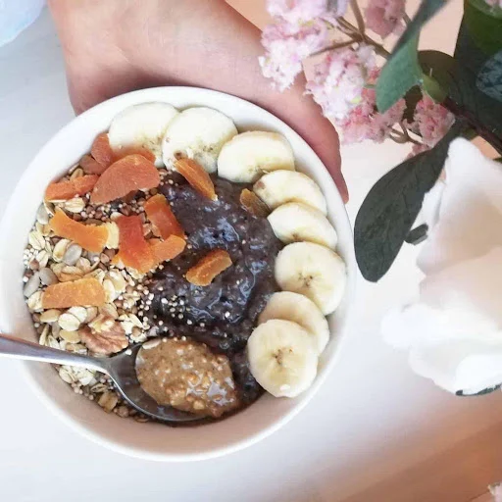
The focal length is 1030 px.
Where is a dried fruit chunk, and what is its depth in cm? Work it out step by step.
Location: (125, 178)
Opposite edges: (90, 196), (154, 166)
Size in pixels = sqrt((154 - 90)^2 + (196 - 166)^2) = 71 px
Physical size ≈ 3.4 cm
Depth = focal length * physical size / size in pixels = 1030 * 3.4 / 71 = 49.3 cm
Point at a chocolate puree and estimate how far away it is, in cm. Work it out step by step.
Location: (227, 290)
Opposite edges: (214, 178), (241, 404)
Size in pixels = sqrt((241 - 214)^2 + (404 - 178)^2) = 228 px
Physical size ≈ 10.6 cm
Depth = focal length * physical size / size in pixels = 1030 * 10.6 / 228 = 47.9 cm
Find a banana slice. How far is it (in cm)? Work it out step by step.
Location: (282, 358)
Opposite edges: (267, 322), (298, 394)
Size in pixels = sqrt((298 - 267)^2 + (394 - 322)^2) = 78 px
Physical size ≈ 3.5 cm
Depth = focal length * physical size / size in pixels = 1030 * 3.5 / 78 = 46.2 cm
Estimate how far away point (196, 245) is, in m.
0.49
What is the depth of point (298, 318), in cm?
46.7
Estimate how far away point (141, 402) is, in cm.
48.1
